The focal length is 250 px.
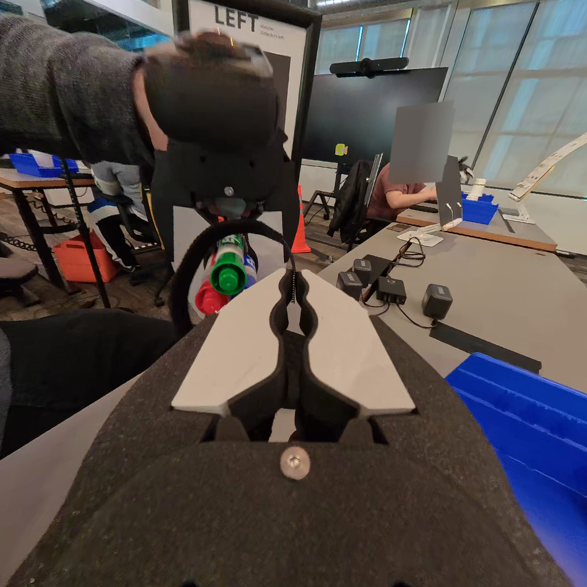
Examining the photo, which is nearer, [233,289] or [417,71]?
[233,289]

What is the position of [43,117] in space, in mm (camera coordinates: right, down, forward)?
(-227, -160, 224)

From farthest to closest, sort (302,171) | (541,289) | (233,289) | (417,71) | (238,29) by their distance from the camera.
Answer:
(302,171), (417,71), (541,289), (238,29), (233,289)

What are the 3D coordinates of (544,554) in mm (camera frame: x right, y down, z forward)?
(43, 45, 42)

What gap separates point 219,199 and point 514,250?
57.82 inches

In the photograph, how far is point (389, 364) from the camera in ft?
0.245

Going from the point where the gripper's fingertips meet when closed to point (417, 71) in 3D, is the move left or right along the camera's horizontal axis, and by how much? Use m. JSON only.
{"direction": "right", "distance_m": 1.301}

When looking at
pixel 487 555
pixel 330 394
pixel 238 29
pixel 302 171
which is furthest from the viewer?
pixel 302 171

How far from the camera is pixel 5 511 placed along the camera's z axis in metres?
0.196

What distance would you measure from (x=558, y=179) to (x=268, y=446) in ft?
17.082

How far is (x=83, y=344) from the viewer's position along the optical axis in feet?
1.311

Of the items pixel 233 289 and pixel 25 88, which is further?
pixel 25 88

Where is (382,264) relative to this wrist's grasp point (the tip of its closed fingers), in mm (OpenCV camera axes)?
(312, -92, 727)

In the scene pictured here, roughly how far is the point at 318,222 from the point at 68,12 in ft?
14.550

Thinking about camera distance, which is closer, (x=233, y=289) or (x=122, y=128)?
(x=233, y=289)

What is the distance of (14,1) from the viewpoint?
302.8 centimetres

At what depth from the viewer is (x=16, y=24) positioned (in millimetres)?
204

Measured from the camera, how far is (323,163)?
4.676 meters

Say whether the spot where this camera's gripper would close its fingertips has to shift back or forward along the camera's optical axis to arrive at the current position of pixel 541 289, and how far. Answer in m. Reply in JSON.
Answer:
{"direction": "forward", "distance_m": 0.647}

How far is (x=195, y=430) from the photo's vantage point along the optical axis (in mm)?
58

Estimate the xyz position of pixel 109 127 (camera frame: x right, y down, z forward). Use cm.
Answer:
(-16.3, -14.7, 21.8)

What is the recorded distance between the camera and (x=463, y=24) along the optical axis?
3293mm

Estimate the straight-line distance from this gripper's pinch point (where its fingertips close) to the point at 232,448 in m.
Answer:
0.102

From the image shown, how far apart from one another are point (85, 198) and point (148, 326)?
4185 millimetres

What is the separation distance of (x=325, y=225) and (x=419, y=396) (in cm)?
411.5

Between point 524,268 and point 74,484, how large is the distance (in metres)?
1.309

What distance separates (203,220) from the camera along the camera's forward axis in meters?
0.172
